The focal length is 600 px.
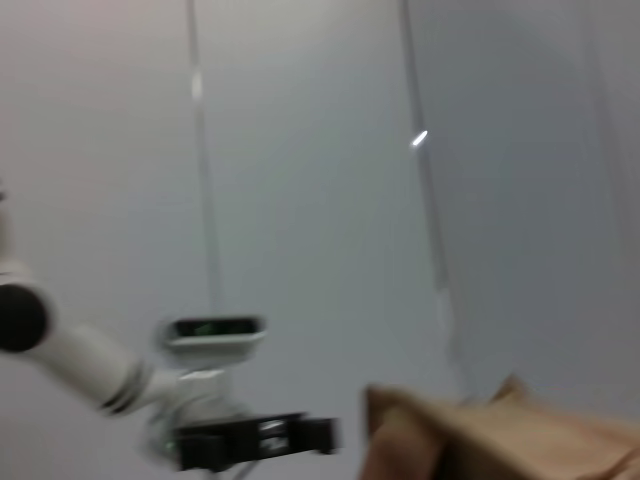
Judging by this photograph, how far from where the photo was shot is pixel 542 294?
832 mm

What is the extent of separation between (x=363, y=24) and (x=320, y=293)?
19.10 inches

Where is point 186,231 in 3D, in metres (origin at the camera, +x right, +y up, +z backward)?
(-0.208, 0.015, -0.899)

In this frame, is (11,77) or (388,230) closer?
(11,77)

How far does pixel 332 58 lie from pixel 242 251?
0.37m

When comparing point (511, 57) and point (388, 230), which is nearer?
point (511, 57)

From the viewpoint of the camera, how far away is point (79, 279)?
32.78 inches

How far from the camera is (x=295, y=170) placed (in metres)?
0.98

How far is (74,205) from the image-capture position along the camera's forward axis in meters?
0.85

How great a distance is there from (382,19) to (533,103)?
1.248 feet

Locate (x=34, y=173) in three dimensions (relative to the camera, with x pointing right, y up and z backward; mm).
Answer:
(-400, 93, -837)

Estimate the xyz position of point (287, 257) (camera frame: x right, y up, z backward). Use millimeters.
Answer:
(-62, -25, -949)

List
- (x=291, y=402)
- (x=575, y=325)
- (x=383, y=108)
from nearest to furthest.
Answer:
(x=575, y=325) < (x=291, y=402) < (x=383, y=108)

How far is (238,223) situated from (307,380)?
263 mm

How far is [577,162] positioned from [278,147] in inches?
17.65

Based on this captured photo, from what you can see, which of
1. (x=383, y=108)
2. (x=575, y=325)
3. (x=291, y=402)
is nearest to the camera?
(x=575, y=325)

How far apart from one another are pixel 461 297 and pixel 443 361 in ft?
0.37

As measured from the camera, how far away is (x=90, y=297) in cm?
83.3

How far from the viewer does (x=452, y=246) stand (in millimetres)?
1011

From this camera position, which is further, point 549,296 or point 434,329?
point 434,329

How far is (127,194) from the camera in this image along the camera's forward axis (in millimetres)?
878

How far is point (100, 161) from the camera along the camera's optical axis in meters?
0.87

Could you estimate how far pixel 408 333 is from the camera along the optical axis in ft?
3.29
